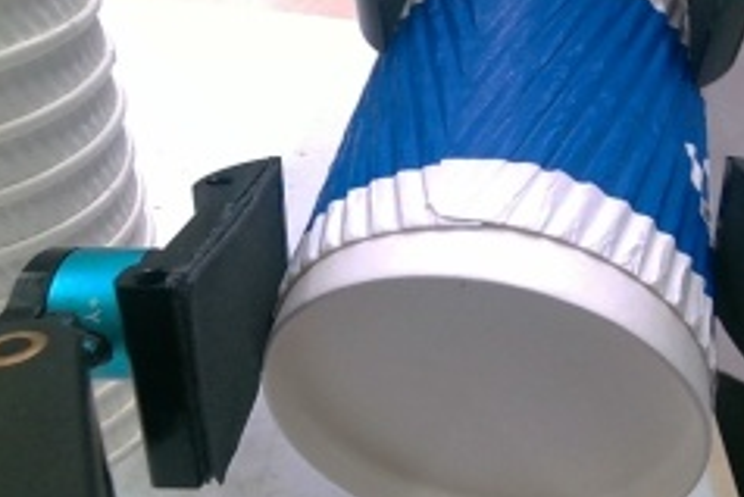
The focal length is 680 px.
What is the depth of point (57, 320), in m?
0.071
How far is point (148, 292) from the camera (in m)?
0.073
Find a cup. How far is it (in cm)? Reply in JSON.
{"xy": [489, 357], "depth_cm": 7.9}
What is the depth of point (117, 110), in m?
0.172
